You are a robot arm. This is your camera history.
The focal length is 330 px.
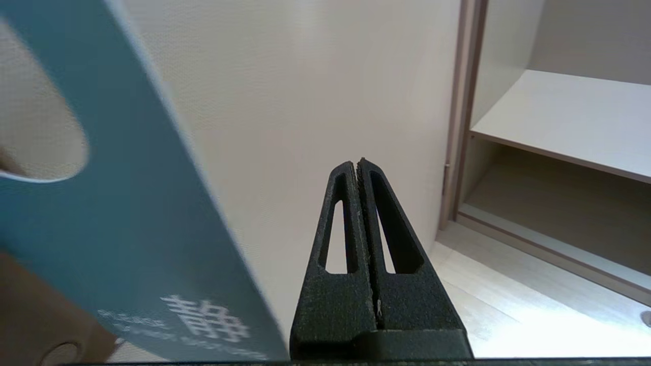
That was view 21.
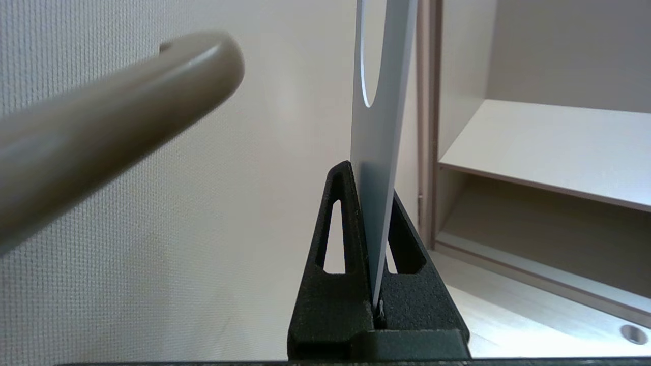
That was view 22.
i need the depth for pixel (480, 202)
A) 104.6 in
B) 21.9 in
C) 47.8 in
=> C
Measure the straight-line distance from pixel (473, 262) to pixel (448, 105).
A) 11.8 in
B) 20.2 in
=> B
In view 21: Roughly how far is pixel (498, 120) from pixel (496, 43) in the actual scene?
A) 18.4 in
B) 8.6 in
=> B
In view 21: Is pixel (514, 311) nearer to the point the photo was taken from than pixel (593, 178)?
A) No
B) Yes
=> B
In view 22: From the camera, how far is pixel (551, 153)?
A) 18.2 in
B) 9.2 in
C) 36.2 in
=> C
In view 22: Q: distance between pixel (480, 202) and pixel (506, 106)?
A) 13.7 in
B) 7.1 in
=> A
